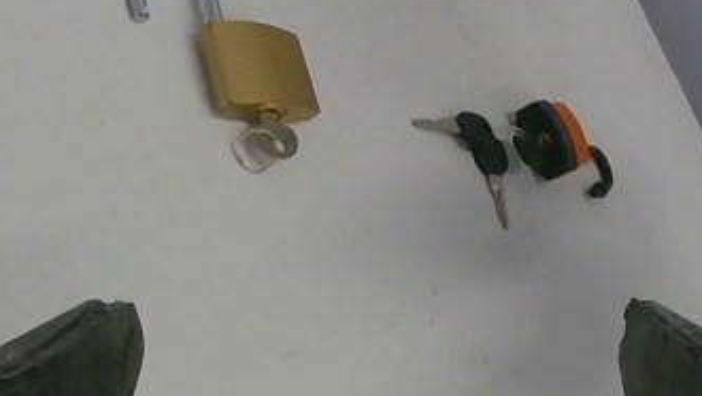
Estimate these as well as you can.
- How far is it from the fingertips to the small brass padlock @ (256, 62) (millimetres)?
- 219 mm.
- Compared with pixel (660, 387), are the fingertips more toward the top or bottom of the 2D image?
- Top.
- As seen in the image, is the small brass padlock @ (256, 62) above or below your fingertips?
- Above.
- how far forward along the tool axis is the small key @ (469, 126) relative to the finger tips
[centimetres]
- 24.5 cm.
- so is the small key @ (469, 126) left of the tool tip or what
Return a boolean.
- False
